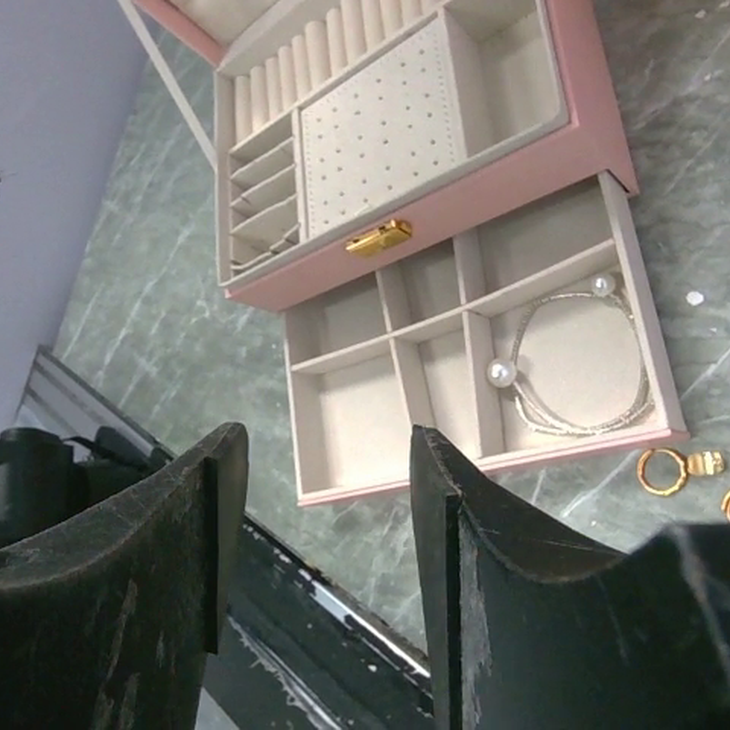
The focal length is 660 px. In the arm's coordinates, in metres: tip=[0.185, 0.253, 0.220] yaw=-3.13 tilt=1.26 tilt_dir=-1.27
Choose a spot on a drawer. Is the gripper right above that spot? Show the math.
Drawer: pixel (396, 338)
Going straight down, the gripper lands at: (640, 498)
Offset right in the picture ≈ -0.112 m
Offset up in the picture ≈ 0.092 m
Picture right, in the arm's axes = (cos(yaw), sin(yaw)) = (cos(-3.13), sin(-3.13)) = (-1.000, -0.012)
Picture up, in the arm's axes = (-sin(yaw), cos(yaw)) = (0.012, -1.000)
Move = offset right × picture right + offset up × picture up = -0.112 × (-1.000, -0.012) + 0.092 × (0.012, -1.000) = (0.113, -0.091) m
Goal = tip + move = (0.185, 0.253) + (0.113, -0.091) = (0.298, 0.162) m
Length of the move = √(0.113² + (-0.091)²) = 0.145 m
Lined up (within 0.02 m)? 0.145 ≥ 0.02, so no
